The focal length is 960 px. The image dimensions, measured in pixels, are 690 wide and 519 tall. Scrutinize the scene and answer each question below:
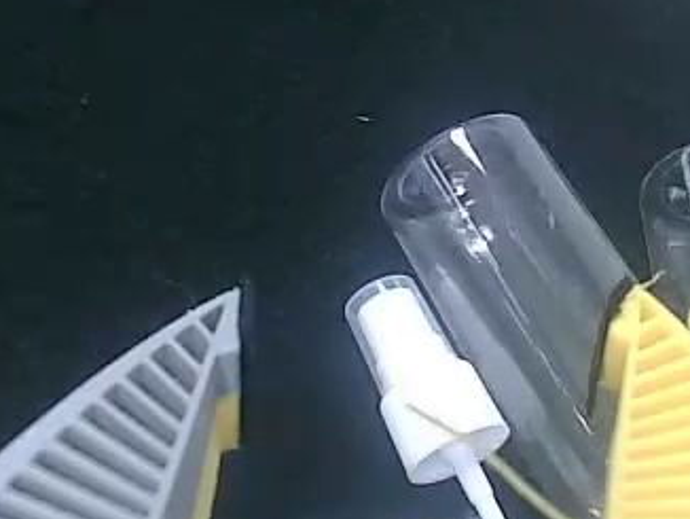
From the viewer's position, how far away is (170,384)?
0.110 metres

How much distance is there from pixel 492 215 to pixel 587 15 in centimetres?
14.4

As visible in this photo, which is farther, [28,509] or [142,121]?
[142,121]

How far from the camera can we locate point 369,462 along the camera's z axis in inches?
8.07

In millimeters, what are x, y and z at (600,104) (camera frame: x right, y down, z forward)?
(80, -48, 298)

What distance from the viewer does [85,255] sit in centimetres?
20.9

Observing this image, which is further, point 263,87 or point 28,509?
point 263,87

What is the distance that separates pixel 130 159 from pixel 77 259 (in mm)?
30

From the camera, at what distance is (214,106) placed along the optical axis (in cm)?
24.4

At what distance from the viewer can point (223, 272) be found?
218 millimetres

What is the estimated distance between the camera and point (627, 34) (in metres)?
0.324

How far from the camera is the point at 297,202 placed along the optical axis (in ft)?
0.774

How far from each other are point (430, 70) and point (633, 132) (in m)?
0.069

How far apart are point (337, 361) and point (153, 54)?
0.095 m

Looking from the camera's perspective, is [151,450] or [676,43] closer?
[151,450]

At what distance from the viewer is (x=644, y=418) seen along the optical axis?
108 mm

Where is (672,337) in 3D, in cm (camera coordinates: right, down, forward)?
(4.0, 1.0, 12.0)

